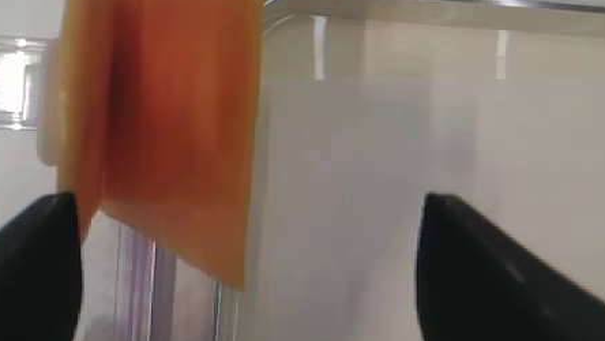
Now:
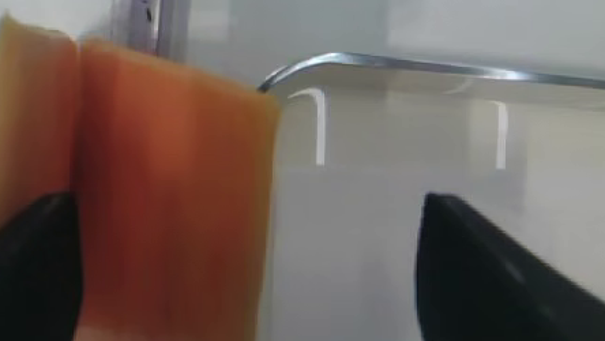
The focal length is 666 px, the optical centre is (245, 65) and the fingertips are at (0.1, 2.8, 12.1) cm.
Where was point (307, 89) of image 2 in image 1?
[293, 15]
